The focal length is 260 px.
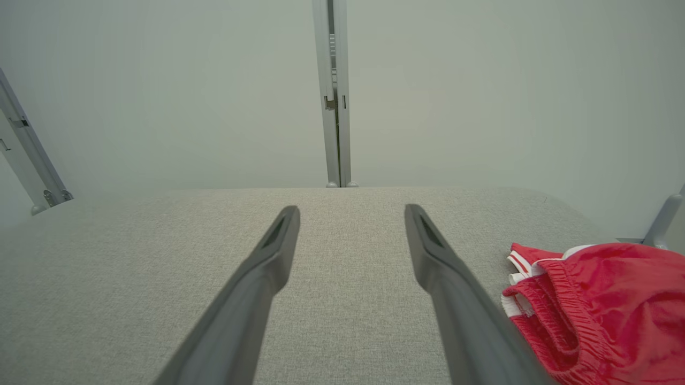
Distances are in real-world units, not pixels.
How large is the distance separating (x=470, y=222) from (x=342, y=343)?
26.1cm

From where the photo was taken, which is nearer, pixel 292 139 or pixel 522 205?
pixel 522 205

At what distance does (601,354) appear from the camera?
17.1 cm

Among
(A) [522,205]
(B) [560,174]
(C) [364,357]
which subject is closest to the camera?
(C) [364,357]

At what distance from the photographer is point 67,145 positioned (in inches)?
32.81

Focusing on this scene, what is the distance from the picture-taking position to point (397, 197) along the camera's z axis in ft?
1.56

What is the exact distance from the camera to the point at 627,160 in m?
0.70

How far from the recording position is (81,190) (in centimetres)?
91.4

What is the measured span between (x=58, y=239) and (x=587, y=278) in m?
0.69

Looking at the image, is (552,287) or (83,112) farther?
(83,112)

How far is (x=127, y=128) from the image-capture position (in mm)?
795

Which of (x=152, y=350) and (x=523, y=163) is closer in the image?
(x=152, y=350)

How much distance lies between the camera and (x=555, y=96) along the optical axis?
0.66m

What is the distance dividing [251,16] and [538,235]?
2.445ft

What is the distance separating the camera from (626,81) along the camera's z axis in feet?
2.02

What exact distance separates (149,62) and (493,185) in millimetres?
1032

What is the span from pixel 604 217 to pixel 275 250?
1.09 meters

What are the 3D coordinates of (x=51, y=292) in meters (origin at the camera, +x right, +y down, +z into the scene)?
(-0.357, 0.124, 0.303)

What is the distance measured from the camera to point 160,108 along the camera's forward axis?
758 millimetres

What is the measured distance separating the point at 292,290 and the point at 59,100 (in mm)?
1012

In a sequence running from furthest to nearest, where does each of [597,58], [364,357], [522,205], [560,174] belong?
[560,174] > [597,58] > [522,205] > [364,357]

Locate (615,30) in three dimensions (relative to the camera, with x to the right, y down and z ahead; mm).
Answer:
(625, -372, 576)

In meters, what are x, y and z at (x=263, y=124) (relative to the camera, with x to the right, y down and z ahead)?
(-0.233, -0.192, 0.762)
